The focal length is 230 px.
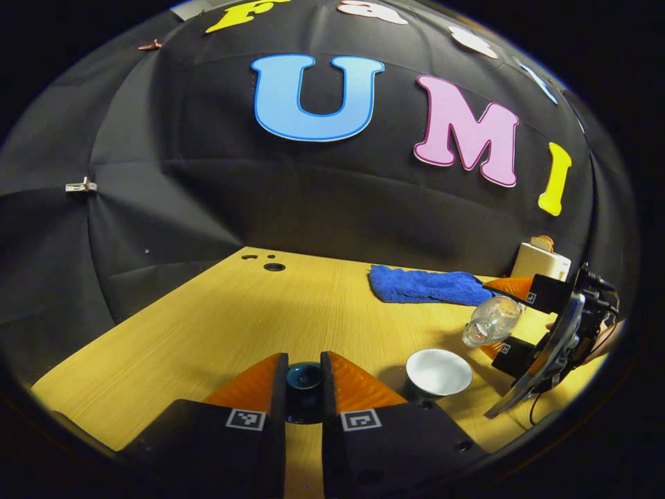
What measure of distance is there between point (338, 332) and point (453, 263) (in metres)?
0.474

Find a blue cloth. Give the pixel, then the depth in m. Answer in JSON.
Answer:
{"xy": [424, 285], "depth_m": 0.466}

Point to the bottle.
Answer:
(492, 320)

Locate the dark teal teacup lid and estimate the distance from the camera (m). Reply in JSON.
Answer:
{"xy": [303, 378], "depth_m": 0.113}

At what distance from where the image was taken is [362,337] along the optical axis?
0.305 metres

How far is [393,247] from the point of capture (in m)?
0.601

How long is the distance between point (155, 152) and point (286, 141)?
403 mm

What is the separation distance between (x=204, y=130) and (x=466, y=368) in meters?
0.753

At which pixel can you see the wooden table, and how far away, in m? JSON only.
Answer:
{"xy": [244, 312], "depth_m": 0.325}

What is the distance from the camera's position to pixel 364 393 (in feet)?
0.284

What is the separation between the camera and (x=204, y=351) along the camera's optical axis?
0.696 feet

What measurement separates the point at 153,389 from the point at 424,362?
0.972ft

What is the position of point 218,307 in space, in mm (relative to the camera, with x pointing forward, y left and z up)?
(321, 187, -110)

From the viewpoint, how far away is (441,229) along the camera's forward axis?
0.560 meters

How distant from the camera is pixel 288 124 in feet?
1.453

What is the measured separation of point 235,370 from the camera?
7.74 inches

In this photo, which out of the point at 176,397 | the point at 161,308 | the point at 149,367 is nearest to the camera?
the point at 176,397

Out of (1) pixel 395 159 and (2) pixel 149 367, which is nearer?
(2) pixel 149 367

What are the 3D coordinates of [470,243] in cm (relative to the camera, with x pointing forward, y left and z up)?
(56.9, -41.4, 2.2)

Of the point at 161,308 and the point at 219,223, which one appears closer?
the point at 161,308

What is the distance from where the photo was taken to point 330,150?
19.00 inches
